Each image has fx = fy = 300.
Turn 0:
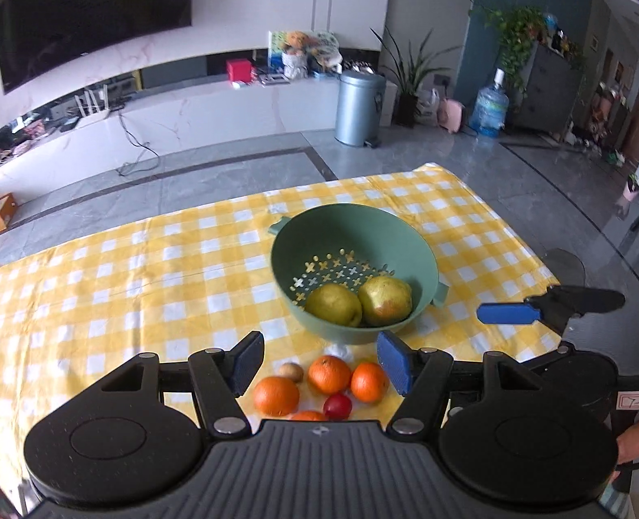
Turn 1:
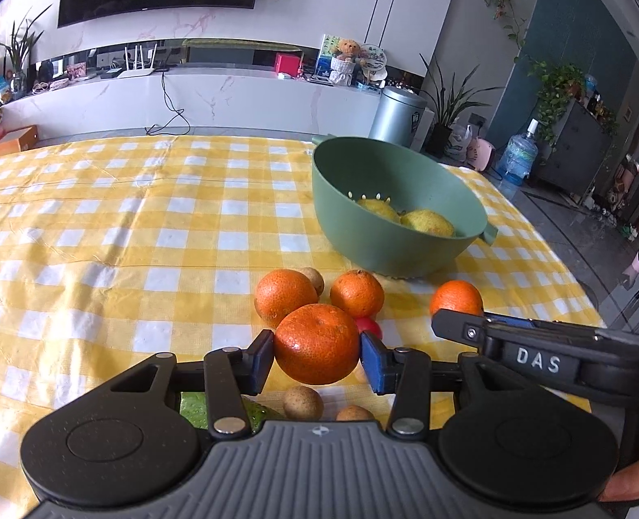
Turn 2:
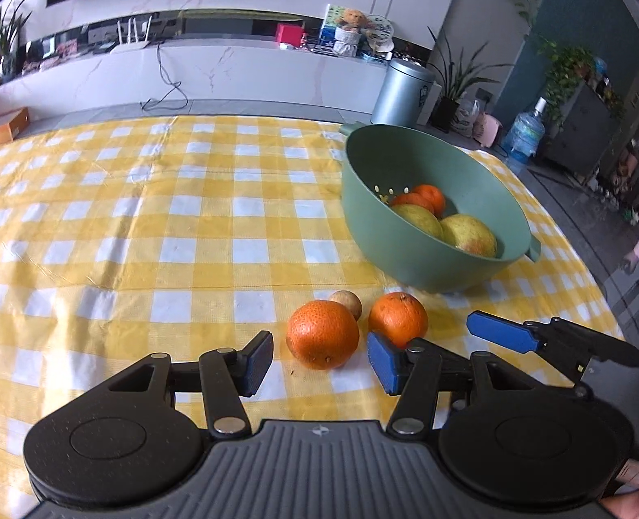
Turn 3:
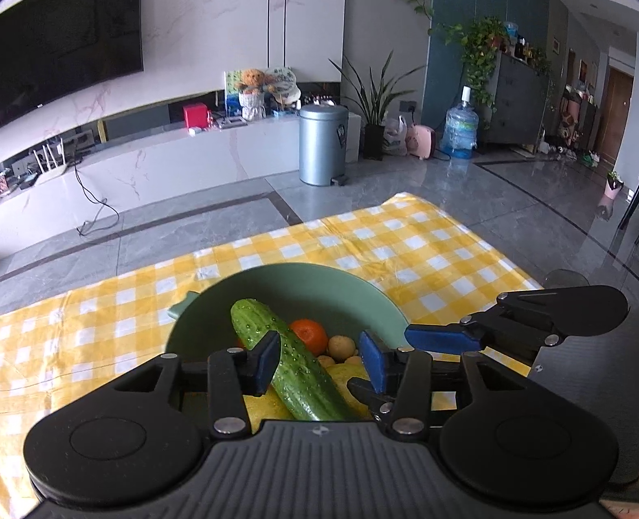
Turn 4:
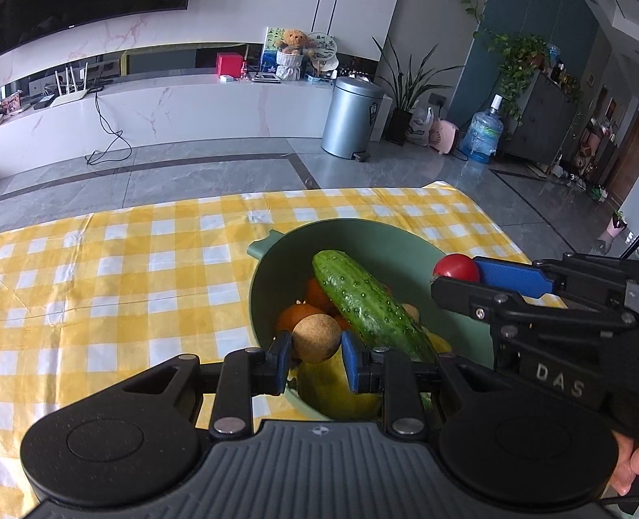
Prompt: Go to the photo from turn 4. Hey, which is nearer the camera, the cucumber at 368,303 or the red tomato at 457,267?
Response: The red tomato.

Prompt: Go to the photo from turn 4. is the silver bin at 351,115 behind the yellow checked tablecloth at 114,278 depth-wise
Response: Yes.

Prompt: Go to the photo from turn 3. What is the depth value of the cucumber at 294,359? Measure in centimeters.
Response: 20 cm.

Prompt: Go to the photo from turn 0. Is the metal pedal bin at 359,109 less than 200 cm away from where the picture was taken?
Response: Yes.

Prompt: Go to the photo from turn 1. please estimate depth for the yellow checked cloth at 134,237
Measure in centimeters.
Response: 27 cm.

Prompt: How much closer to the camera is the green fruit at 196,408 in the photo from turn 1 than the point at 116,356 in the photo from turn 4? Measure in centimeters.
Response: 7 cm.

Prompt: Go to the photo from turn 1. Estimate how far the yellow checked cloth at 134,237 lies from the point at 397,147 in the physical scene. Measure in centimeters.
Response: 33 cm.

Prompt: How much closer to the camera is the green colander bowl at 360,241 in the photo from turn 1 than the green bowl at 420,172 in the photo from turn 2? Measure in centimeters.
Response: 8 cm.

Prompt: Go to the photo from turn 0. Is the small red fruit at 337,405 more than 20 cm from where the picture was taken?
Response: Yes.

